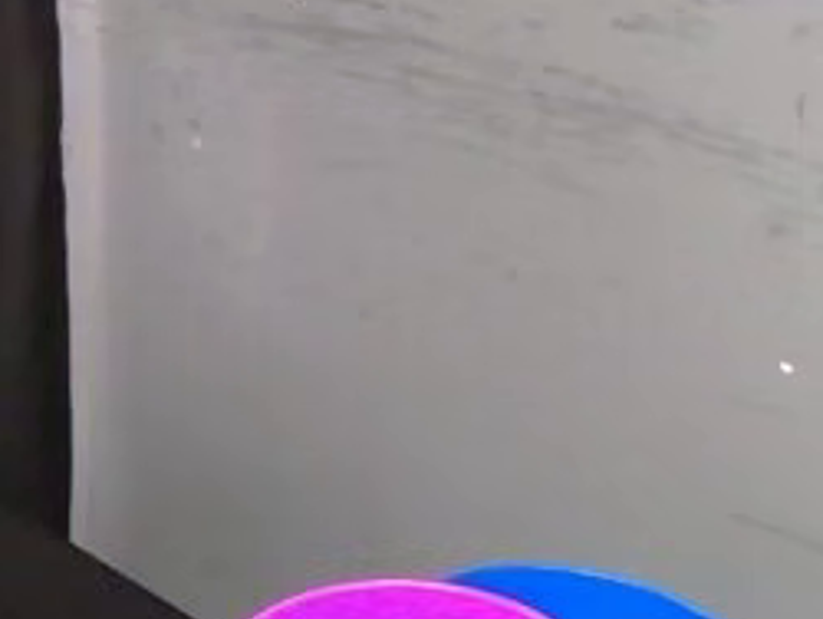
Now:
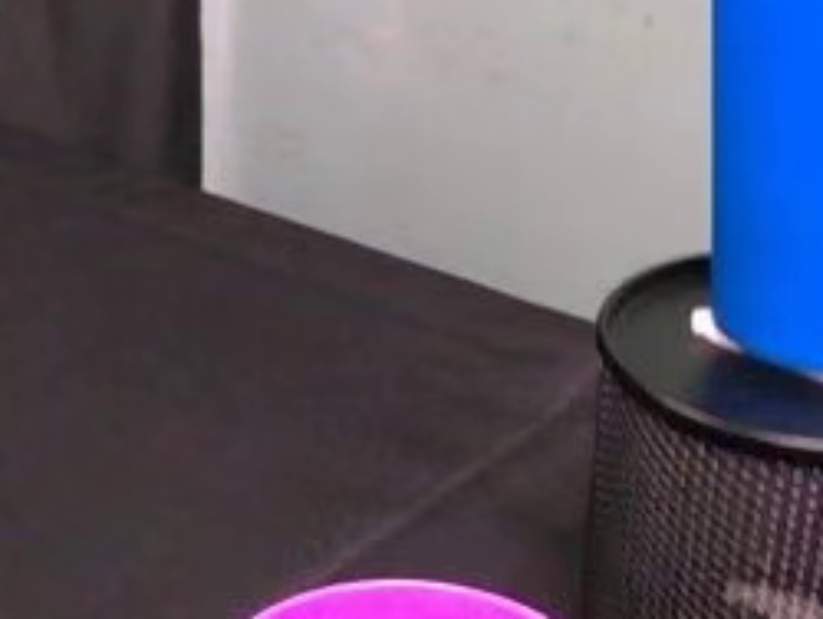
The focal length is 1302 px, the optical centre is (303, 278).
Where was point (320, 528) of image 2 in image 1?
out of view
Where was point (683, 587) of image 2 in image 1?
out of view
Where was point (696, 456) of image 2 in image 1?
out of view
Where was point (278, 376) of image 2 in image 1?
out of view
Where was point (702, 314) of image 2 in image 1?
out of view
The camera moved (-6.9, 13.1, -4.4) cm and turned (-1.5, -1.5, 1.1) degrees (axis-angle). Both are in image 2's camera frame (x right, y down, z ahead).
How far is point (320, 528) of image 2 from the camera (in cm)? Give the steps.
Match in image 1: out of view, so can't triangulate
Depth ≈ 37.4 cm
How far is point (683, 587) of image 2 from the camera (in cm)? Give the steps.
Match in image 1: out of view, so can't triangulate
Depth ≈ 25.6 cm
